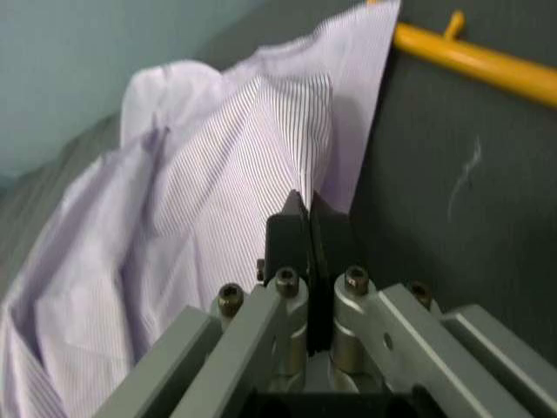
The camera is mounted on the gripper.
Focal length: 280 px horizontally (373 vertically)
Of the point at column 238, row 122 and the point at column 319, row 125, the one with the larger depth is the point at column 238, row 122.
Seen from the camera, of the shirt located at column 191, row 227 and the point at column 284, row 98 the further one is the shirt located at column 191, row 227.
The distance from the camera to the point at column 205, row 138 comes out to 227mm.
The vector from the point at column 238, row 122 to the shirt located at column 191, row 227 has a length of 72mm.
Judging by eye, the point at column 173, row 300 is 208mm from the camera.
The point at column 346, row 171 appears at a camera distance of 187mm.
The distance of the point at column 205, row 138 from the point at column 173, row 300 is about 97mm.
